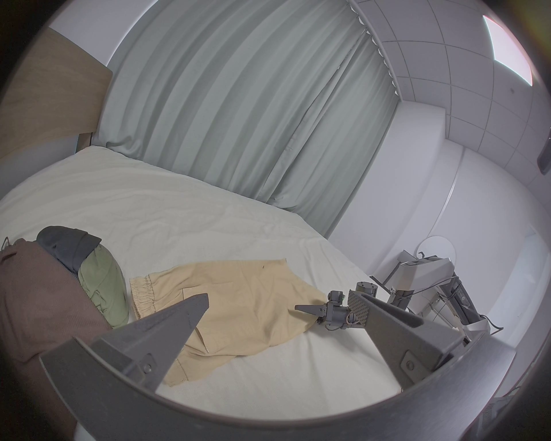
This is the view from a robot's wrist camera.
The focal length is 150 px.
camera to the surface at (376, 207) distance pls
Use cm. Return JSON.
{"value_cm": 190}

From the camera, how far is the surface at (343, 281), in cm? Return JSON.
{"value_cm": 70}

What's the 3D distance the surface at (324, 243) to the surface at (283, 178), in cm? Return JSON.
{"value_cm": 74}

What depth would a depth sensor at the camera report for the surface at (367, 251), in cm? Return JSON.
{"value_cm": 197}

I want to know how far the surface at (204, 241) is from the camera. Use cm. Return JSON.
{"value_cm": 45}

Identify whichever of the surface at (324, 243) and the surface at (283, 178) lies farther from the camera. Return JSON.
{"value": "surface at (283, 178)"}

